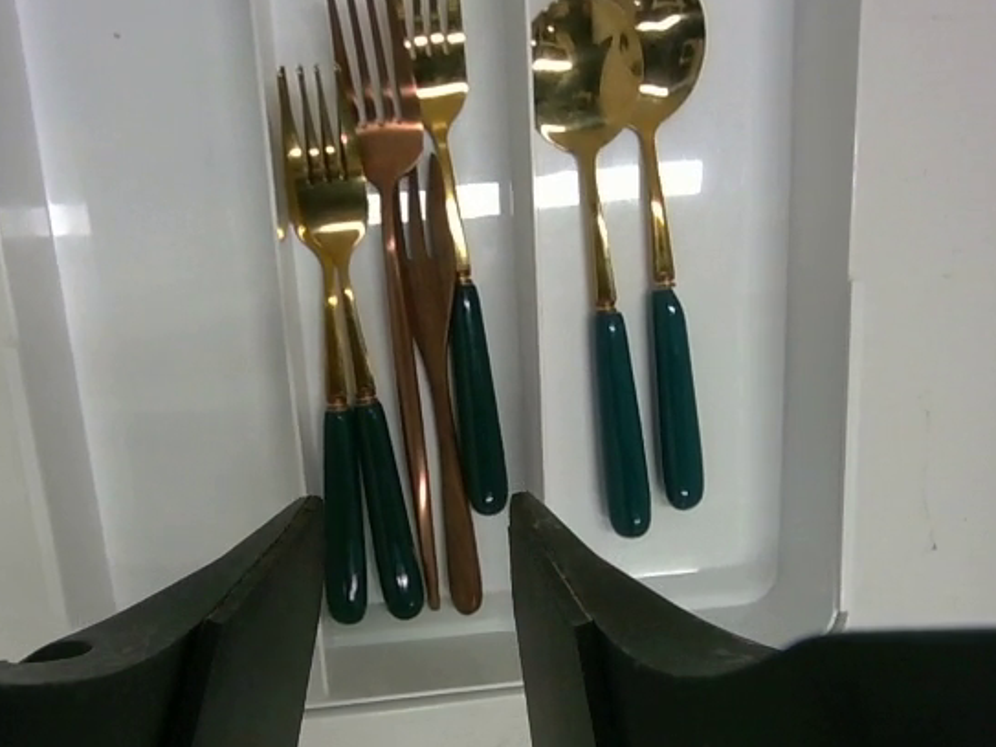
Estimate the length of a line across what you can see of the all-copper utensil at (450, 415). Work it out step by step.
Physical size ≈ 15.8 cm
Opposite edges: (413, 170), (479, 606)
Size in the image = √((479 - 413)² + (606 - 170)²) = 441 px
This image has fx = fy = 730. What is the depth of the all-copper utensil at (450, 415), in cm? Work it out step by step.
Depth = focal length × physical size / size in the image = 730 × 15.8 / 441 = 26.2 cm
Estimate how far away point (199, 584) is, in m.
0.096
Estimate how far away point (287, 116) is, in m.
0.229
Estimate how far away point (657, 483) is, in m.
0.276
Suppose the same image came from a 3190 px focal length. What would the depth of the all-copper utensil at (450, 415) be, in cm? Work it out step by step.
Depth = focal length × physical size / size in the image = 3190 × 15.8 / 441 = 114.3 cm
